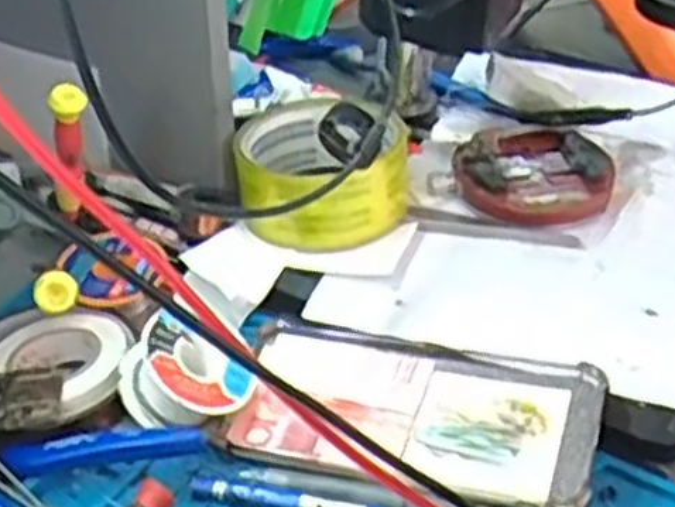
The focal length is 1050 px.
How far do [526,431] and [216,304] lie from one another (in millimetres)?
165

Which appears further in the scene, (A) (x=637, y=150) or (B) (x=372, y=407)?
(A) (x=637, y=150)

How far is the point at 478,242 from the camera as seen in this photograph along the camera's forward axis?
0.549 metres

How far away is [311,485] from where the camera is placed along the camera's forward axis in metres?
0.437

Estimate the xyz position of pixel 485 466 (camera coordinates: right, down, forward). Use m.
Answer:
(0.062, 0.089, 0.435)

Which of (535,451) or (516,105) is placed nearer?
(535,451)

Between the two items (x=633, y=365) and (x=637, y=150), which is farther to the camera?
(x=637, y=150)

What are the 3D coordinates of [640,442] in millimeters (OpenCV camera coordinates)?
(131, 82, 449)

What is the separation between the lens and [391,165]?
535 mm

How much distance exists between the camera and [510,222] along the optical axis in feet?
1.818

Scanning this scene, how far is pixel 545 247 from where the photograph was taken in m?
0.542

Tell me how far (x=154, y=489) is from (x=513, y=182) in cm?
26.0

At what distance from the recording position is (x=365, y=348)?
49.1 cm

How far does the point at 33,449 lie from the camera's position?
1.432ft

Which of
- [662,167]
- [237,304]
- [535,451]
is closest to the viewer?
[535,451]

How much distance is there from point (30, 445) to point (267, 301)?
0.144 metres

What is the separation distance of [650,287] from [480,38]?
151 millimetres

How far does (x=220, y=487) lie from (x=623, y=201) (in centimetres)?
28.0

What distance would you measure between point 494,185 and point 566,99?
0.103 meters

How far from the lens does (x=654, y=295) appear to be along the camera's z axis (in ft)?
1.700

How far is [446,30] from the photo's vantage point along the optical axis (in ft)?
1.711

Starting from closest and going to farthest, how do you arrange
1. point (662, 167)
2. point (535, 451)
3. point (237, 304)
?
point (535, 451) < point (237, 304) < point (662, 167)

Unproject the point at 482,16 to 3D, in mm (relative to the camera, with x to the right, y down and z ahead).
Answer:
(71, -116, 519)
